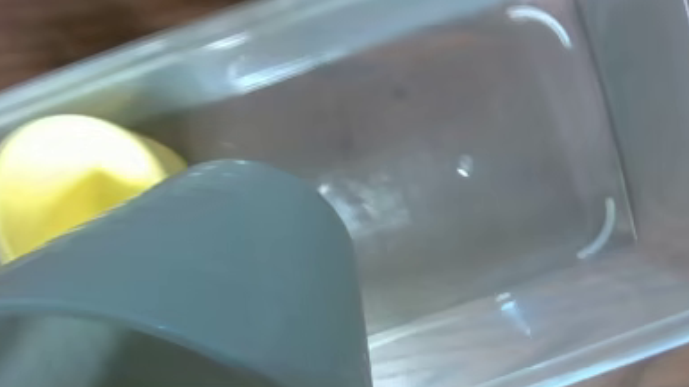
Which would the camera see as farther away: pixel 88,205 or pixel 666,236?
Pixel 666,236
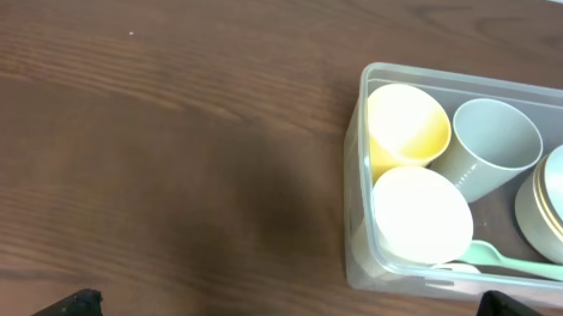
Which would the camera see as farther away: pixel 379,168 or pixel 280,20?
Pixel 280,20
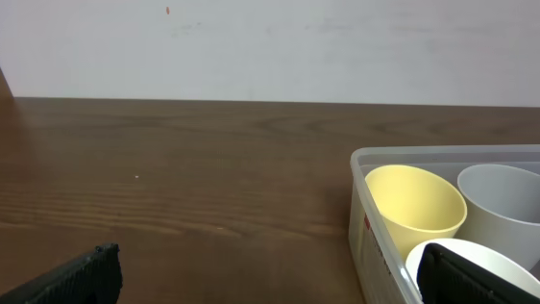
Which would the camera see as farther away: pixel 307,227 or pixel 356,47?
Pixel 356,47
